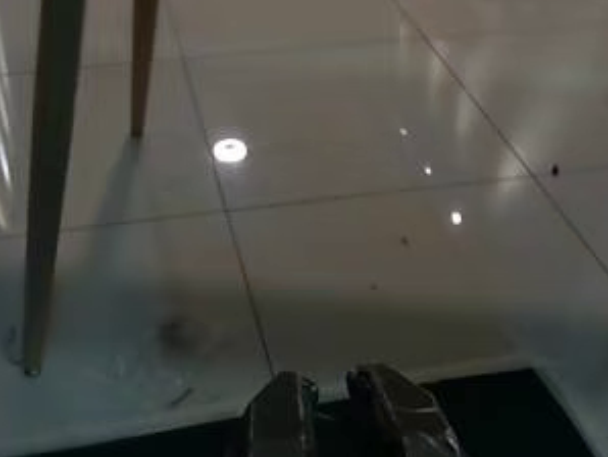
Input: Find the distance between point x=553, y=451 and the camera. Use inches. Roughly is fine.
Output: 39 in
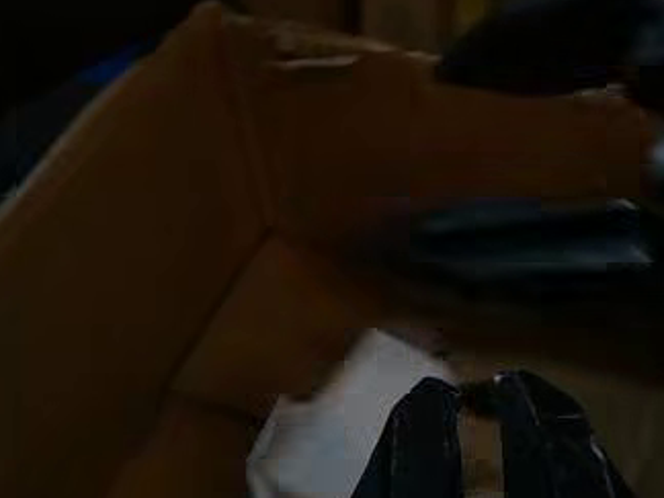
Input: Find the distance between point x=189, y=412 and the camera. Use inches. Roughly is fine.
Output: 19 in
